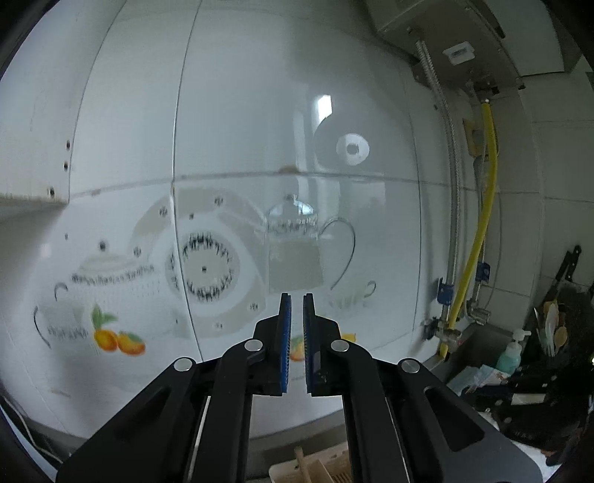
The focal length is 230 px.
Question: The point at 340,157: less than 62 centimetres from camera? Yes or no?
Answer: Yes.

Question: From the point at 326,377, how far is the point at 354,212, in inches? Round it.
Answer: It's about 9 inches.

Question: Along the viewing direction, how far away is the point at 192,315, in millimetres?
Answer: 203 millimetres, roughly.

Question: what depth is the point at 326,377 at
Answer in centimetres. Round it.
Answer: About 7 centimetres from the camera.

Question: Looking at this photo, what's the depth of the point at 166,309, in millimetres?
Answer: Looks like 192 millimetres.

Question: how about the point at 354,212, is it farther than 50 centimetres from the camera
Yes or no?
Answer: No.

